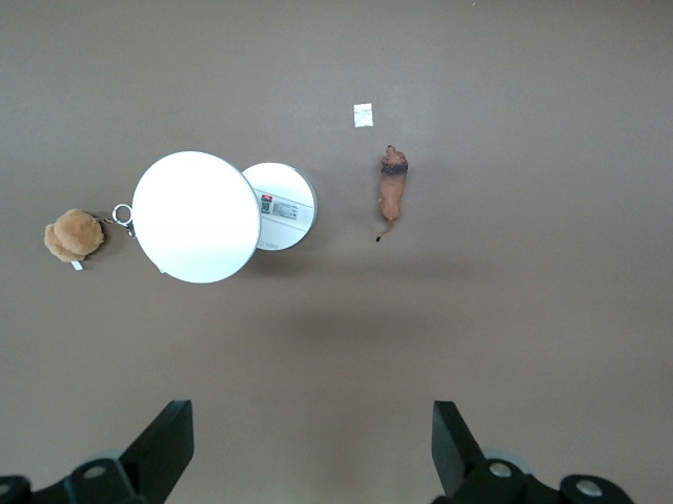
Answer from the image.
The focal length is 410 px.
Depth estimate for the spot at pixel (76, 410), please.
65.6 centimetres
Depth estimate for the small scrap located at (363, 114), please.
54.3 centimetres
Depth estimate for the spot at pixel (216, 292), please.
60.4 centimetres
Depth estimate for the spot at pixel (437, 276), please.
58.2 centimetres
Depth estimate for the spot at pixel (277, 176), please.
53.1 centimetres
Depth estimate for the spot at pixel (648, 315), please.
57.8 centimetres
